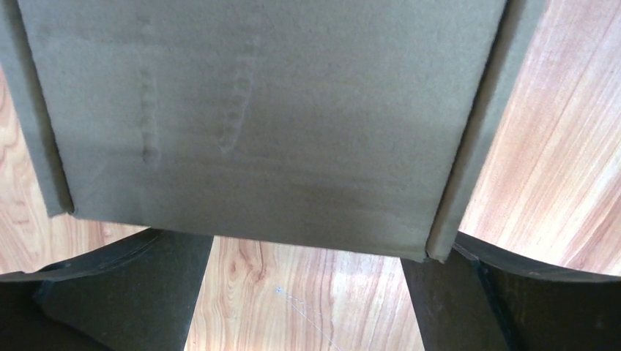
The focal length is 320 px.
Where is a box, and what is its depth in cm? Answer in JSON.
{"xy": [281, 121], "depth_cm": 7.0}
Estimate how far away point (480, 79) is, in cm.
6.2
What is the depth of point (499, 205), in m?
0.147
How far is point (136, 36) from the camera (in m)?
0.063
